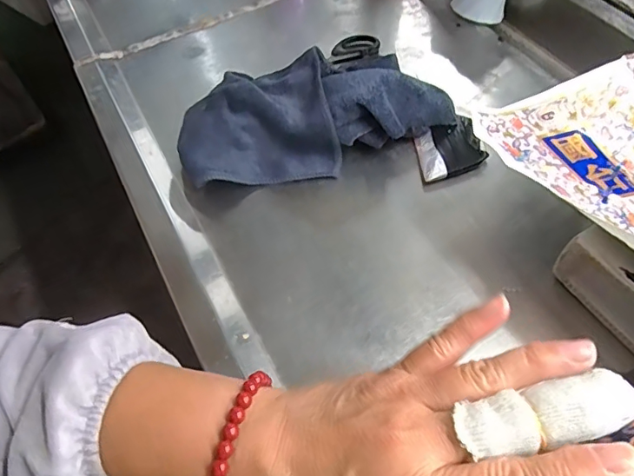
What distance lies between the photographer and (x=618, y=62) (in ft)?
1.225

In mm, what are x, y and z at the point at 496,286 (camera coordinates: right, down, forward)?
(135, 36, 368)

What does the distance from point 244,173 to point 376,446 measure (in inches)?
11.35

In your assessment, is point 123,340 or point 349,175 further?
point 349,175

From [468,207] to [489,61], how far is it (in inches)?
10.07

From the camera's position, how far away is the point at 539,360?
8.03 inches

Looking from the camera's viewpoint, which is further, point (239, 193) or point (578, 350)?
point (239, 193)

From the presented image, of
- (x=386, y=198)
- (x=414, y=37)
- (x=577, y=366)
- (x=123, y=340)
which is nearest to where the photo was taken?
(x=577, y=366)

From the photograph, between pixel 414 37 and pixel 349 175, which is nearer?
pixel 349 175

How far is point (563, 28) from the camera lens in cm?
57.9

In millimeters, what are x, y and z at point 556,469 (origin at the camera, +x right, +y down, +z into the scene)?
(86, 83, 176)

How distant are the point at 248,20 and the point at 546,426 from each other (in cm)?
55.2

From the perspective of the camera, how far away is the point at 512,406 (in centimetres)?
19.1

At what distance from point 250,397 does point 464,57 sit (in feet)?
1.617

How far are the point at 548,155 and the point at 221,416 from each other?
0.272m

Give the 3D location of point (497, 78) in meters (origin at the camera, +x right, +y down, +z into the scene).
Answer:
(0.214, -0.189, 0.583)

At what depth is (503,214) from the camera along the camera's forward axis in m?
0.405

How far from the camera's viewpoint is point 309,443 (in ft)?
0.694

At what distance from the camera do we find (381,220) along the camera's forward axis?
0.408 meters

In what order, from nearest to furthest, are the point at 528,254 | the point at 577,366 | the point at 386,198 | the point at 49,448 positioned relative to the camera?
1. the point at 577,366
2. the point at 49,448
3. the point at 528,254
4. the point at 386,198

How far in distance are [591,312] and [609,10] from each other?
321 mm

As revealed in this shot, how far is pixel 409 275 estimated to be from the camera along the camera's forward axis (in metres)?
0.377

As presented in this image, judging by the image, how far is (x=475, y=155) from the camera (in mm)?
438
